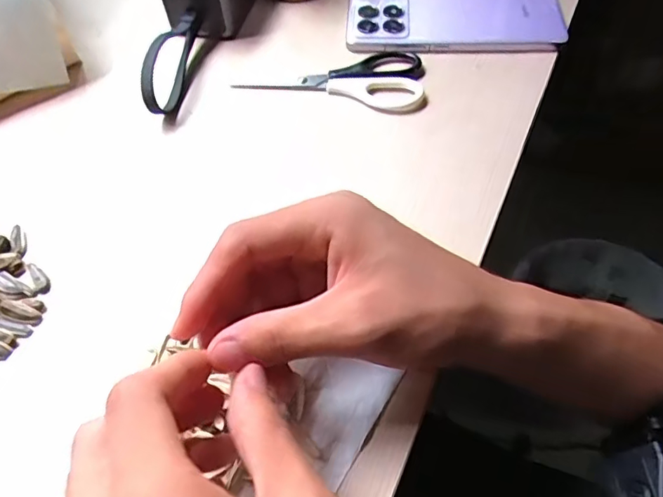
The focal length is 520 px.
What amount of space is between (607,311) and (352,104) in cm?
20.5

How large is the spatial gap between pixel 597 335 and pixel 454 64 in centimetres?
22.4

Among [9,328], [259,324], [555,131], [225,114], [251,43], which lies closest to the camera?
[259,324]

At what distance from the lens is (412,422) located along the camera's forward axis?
9.20 inches

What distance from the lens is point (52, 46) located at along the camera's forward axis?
35.8cm

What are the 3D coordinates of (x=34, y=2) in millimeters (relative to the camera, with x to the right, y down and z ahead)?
(-195, -162, 344)

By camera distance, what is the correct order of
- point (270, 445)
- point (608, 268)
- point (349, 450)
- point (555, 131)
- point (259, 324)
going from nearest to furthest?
point (270, 445) < point (259, 324) < point (349, 450) < point (608, 268) < point (555, 131)

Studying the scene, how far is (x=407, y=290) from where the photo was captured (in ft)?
0.651

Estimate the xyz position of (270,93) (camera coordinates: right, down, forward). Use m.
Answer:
(-0.042, -0.107, 0.363)

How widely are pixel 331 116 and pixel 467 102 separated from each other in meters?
0.093

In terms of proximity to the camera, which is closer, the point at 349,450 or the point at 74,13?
the point at 349,450

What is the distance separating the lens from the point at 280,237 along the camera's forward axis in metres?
0.204

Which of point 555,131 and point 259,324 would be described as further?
point 555,131

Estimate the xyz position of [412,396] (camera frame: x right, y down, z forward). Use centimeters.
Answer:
(3.6, 6.6, 23.5)

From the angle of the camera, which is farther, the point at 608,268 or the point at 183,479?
the point at 608,268

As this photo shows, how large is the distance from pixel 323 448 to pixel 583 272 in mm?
754

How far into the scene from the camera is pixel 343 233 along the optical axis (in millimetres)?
202

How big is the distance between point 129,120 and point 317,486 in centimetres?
28.4

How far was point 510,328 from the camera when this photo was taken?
0.688ft

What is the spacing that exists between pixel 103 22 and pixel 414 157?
0.277 meters

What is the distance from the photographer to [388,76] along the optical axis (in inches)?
14.17

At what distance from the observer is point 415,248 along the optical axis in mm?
211

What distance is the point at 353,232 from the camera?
0.203 metres
